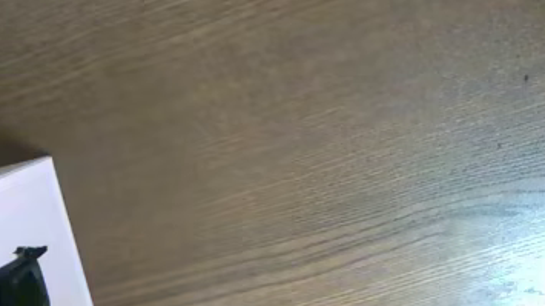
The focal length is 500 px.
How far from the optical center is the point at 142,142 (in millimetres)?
335

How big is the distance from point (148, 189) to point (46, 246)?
0.07 meters

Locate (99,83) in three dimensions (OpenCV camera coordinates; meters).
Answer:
(-0.114, -0.046, 0.329)

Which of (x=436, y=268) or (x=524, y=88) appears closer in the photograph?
(x=524, y=88)

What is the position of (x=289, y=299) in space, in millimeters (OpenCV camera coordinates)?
(12, 98, 350)

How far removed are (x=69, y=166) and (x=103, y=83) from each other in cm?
6.1

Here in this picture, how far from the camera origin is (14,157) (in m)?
0.34

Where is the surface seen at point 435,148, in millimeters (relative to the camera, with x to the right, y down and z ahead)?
(107, -3, 324)

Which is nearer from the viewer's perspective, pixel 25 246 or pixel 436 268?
pixel 25 246

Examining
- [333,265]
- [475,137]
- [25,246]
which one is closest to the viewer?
[25,246]

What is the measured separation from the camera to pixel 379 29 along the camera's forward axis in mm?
311

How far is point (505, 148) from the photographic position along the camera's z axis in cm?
32.1

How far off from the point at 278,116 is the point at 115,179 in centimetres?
11.8

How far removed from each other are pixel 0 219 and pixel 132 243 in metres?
0.09

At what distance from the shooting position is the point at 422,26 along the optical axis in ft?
1.01

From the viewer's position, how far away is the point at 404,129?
0.32m

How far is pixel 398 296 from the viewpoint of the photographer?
1.130 feet

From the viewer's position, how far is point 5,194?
28.5 cm

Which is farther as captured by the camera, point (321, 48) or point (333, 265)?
point (333, 265)

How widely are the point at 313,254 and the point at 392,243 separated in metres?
0.05

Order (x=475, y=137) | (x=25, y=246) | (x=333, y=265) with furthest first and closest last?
(x=333, y=265) > (x=475, y=137) > (x=25, y=246)

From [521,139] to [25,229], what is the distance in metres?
0.31

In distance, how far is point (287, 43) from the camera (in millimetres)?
316
